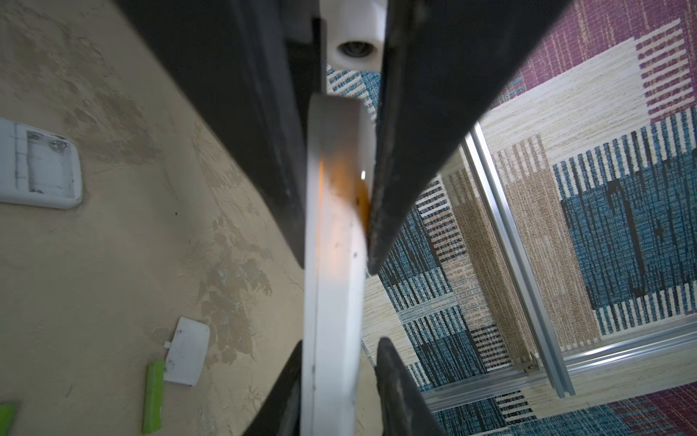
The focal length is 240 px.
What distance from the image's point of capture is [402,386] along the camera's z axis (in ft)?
0.227

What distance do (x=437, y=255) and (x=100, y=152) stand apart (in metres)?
0.571

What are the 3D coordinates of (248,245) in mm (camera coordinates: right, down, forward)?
(-140, 42, 358)

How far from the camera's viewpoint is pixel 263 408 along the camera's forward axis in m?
0.063

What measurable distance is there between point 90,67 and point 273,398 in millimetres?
347

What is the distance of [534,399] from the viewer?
549 mm

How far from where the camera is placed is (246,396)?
0.261 metres

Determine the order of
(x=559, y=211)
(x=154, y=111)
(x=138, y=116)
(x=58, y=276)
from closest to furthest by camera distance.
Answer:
1. (x=58, y=276)
2. (x=138, y=116)
3. (x=154, y=111)
4. (x=559, y=211)

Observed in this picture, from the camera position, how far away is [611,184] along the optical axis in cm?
46.8

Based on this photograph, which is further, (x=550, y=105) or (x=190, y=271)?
(x=550, y=105)

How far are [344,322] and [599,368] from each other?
0.790 meters

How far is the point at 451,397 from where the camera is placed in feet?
2.062

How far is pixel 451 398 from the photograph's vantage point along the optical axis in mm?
627

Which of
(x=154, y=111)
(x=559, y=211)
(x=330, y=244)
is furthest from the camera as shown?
(x=559, y=211)

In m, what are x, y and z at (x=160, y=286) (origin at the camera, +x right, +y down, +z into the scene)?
(-0.168, 0.061, 0.224)

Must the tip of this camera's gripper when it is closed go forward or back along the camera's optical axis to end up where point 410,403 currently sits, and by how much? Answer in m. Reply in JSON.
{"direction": "back", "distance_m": 0.031}

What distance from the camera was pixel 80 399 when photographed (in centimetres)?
15.3

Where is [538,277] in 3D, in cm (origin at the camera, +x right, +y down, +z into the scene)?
(42.6, 12.8, 53.9)

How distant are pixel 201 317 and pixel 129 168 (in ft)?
0.509

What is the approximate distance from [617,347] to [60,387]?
0.885m

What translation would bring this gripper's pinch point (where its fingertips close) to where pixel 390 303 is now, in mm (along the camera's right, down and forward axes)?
(114, 156, 515)

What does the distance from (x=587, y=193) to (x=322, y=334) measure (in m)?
0.637

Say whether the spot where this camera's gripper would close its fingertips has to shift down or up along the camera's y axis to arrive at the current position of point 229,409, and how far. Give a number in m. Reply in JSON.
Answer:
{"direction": "down", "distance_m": 0.126}

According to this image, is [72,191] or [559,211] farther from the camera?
[559,211]

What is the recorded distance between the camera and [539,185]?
0.488m

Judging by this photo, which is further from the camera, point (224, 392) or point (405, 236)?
point (405, 236)

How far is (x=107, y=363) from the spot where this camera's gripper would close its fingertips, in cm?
18.8
